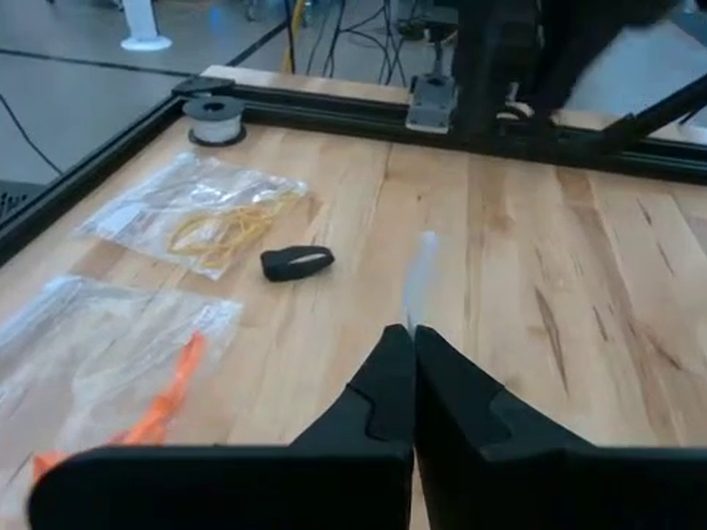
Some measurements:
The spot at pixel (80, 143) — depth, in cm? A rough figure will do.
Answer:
around 216 centimetres
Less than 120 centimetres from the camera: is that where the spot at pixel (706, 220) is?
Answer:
yes
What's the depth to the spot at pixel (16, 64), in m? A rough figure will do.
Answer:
around 2.87 metres
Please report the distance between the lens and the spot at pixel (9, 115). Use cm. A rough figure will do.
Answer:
around 233 centimetres
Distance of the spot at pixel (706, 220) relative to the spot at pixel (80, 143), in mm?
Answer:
around 2361 millimetres
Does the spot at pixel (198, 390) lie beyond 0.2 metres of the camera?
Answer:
yes
